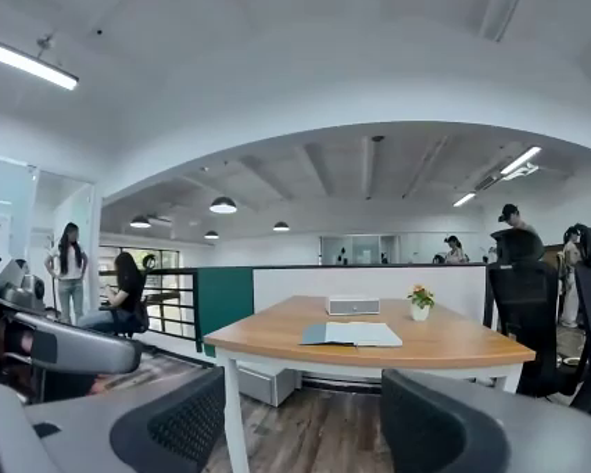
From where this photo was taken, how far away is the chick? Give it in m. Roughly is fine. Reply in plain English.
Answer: No chick in view, so I can't say.
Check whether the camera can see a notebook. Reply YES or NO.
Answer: YES
